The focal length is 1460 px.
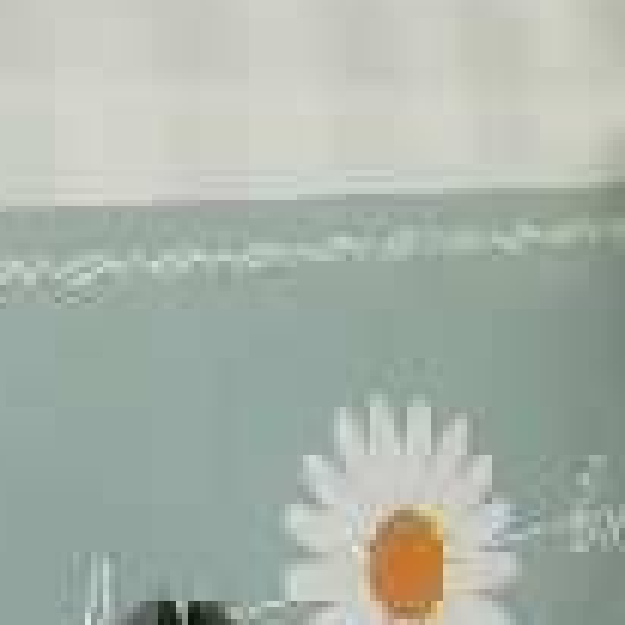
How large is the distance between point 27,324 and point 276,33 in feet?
0.484

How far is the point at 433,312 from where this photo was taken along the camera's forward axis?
1.745 ft

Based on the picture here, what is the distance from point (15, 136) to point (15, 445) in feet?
0.294

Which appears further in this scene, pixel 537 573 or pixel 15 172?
pixel 537 573

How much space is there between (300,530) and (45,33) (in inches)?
6.87

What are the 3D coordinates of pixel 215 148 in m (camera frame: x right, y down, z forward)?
(-0.031, -0.052, 0.472)

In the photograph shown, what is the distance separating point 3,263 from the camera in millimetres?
410

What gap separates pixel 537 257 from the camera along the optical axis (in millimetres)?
578

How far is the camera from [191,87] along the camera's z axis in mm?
470

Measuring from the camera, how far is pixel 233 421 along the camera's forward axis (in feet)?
1.504

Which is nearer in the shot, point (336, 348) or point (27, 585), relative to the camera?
point (27, 585)

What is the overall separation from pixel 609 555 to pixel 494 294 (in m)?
0.117

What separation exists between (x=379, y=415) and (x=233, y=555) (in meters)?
0.083

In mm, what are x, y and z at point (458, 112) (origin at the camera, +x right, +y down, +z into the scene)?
(54, -75, 559)

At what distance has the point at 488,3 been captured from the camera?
0.582 meters

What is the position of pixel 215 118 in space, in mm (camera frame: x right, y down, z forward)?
(-31, -62, 474)

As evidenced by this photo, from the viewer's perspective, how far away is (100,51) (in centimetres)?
44.7

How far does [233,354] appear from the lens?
463 mm

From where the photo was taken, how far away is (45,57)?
43.2 cm

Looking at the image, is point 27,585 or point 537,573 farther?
point 537,573

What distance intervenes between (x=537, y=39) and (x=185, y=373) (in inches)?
9.26
